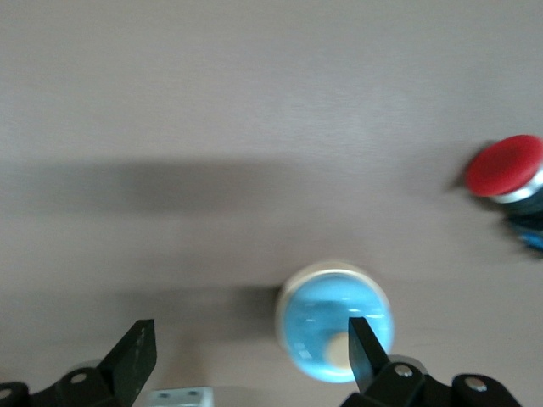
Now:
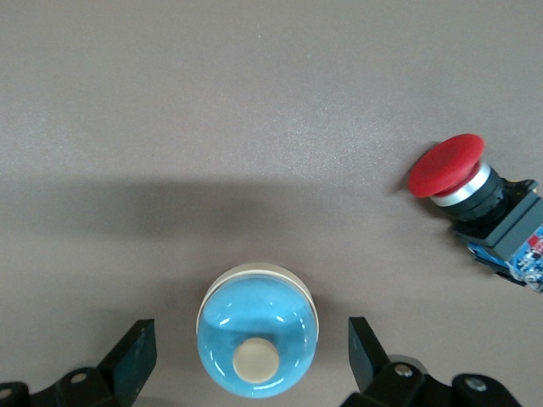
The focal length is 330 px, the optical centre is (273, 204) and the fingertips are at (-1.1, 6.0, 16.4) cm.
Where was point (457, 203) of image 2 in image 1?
[518, 201]
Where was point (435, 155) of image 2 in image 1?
[495, 155]
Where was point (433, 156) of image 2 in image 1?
[493, 156]
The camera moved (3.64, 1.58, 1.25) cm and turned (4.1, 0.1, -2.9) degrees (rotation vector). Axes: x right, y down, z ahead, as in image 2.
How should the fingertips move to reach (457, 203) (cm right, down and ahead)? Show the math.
In image 1: (518, 201)
Lens distortion: small
Corrected for the turn = (518, 201) rotated by (-4.1, -0.1, 2.9) degrees = (517, 237)
Parallax in x = 517 − 457 = 60 px
Pixels from centre = 517 − 273 = 244 px
Depth = (focal length × move right − pixels from centre × move ahead) ÷ parallax = (330 × 3.64 − 244 × 1.25) ÷ 60 = (1201.2 − 305) ÷ 60 = 896.2 ÷ 60 = 14.9 cm
Right of the camera = (x − centre x) × depth ÷ focal length = (457 − 273) × 14.9 ÷ 330 = 8.3 cm
Down from the camera = (y − centre y) × depth ÷ focal length = (203 − 204) × 14.9 ÷ 330 = 0.0 cm
Offset = (right, down, depth) − fingertips = (8.3, 0.0, 14.9) − (-1.1, 6.0, 16.4) = (9.4, -6.0, -1.5) cm
Between the fingers? no
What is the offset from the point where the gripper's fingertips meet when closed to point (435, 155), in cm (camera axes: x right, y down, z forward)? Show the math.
In image 1: (495, 155)
Lens distortion: small
Corrected for the turn = (495, 155) rotated by (-4.1, -0.1, 2.9) degrees = (494, 190)
Parallax in x = 494 − 435 = 59 px
Pixels from centre = 494 − 273 = 221 px
Depth = (focal length × move right − pixels from centre × move ahead) ÷ parallax = (330 × 3.64 − 221 × 1.25) ÷ 59 = (1201.2 − 276.25) ÷ 59 = 924.95 ÷ 59 = 15.7 cm
Right of the camera = (x − centre x) × depth ÷ focal length = (435 − 273) × 15.7 ÷ 330 = 7.7 cm
Down from the camera = (y − centre y) × depth ÷ focal length = (155 − 204) × 15.7 ÷ 330 = -2.3 cm
Offset = (right, down, depth) − fingertips = (7.7, -2.3, 15.7) − (-1.1, 6.0, 16.4) = (8.8, -8.3, -0.7) cm
Between the fingers? no
